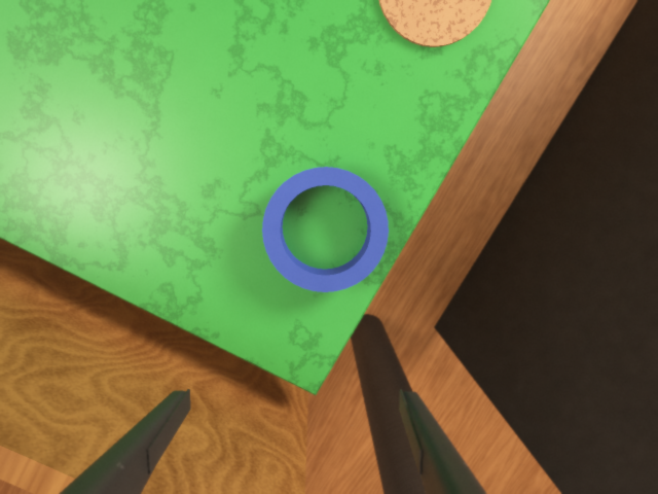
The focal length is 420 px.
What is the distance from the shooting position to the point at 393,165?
1.212ft

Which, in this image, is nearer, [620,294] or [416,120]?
[416,120]

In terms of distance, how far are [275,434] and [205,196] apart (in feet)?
0.72

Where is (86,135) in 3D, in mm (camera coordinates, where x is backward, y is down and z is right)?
(-357, -94, -205)

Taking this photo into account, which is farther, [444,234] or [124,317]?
[444,234]

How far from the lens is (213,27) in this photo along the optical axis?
34.6 cm

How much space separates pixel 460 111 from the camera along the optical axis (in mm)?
363

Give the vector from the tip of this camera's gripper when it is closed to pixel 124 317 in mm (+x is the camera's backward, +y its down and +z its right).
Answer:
(-301, 26, -196)

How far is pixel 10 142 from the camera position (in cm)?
35.6

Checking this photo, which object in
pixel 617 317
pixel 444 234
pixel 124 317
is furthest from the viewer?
pixel 444 234

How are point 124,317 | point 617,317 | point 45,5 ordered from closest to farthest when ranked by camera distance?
point 45,5 < point 124,317 < point 617,317

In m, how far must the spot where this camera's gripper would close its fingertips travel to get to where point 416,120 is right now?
0.30

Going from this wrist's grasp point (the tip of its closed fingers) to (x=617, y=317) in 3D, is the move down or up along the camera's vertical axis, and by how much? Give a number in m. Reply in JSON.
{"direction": "down", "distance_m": 0.052}

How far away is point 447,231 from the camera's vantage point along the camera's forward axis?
3.453 ft

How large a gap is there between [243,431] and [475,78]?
0.36m

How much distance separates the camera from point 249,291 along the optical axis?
15.15 inches

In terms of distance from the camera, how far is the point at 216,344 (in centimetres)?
39.2

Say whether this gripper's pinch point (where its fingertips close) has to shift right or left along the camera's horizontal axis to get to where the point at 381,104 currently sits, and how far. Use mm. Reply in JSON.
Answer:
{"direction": "right", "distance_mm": 55}

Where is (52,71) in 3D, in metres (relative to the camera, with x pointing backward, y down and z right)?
(-0.347, -0.144, -0.227)

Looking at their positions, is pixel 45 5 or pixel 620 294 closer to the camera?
pixel 45 5

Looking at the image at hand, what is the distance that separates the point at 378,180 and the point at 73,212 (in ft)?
0.88

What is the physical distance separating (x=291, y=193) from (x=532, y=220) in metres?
0.74

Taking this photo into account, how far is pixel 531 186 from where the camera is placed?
994 millimetres

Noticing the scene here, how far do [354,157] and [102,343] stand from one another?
27.3 centimetres

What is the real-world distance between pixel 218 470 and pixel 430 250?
33.03 inches

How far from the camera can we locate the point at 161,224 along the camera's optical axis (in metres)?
0.37

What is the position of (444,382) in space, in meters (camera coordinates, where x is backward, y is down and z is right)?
(-1.123, 0.359, 0.307)
